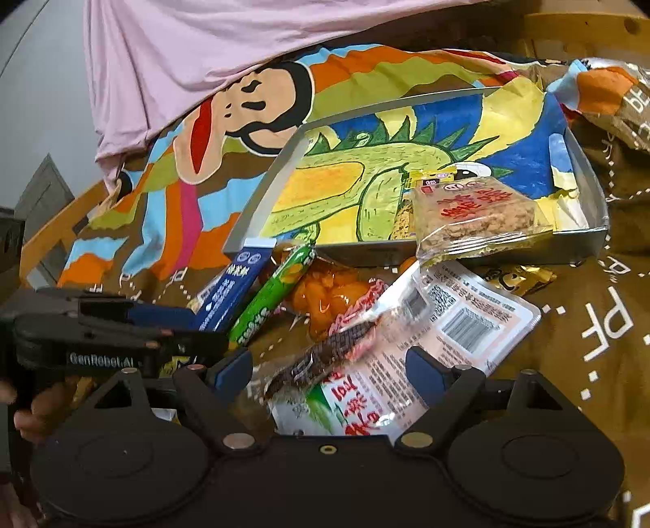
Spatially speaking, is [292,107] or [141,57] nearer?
[292,107]

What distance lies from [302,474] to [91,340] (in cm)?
12.6

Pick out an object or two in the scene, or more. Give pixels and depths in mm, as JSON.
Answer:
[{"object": "pink cloth", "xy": [211, 53], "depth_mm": 535}]

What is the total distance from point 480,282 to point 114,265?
48.9cm

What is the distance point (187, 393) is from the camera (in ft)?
0.241

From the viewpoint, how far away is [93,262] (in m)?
0.408

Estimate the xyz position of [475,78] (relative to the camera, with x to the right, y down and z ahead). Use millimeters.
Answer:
(219, -303, 342)

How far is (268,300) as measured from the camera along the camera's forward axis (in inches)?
8.91

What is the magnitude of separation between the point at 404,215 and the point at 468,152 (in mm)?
125

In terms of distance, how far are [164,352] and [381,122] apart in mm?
385

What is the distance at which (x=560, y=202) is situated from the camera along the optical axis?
0.189m

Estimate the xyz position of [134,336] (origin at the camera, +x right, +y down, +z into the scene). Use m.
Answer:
(-0.101, 0.029, 0.132)

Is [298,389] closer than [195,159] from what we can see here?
Yes

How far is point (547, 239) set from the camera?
15.3cm

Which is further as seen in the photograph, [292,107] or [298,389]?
[292,107]

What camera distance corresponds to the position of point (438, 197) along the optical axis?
0.636 ft

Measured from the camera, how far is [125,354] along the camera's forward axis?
0.399 ft

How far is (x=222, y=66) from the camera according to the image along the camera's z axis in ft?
1.710
